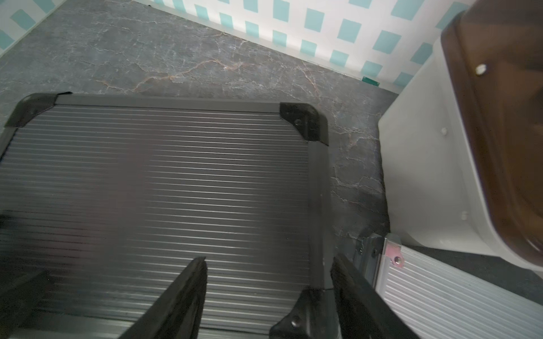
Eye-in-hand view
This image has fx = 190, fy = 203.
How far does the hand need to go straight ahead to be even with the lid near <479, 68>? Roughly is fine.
0.09 metres.
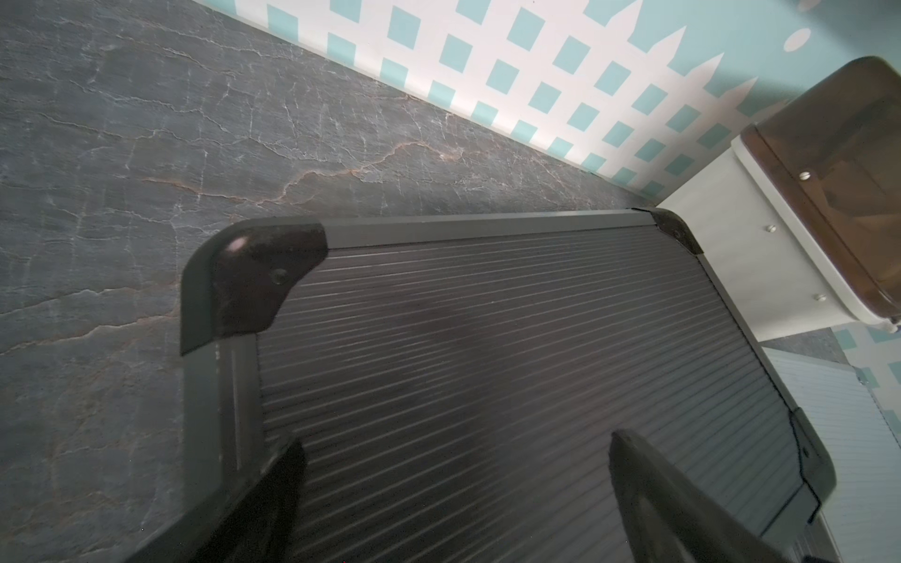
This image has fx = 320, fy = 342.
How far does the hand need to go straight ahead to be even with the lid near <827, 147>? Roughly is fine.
0.21 metres.
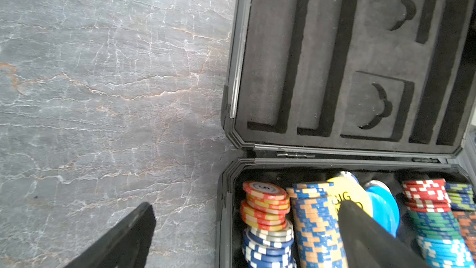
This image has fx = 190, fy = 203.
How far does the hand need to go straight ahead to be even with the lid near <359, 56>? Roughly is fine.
0.13 metres.
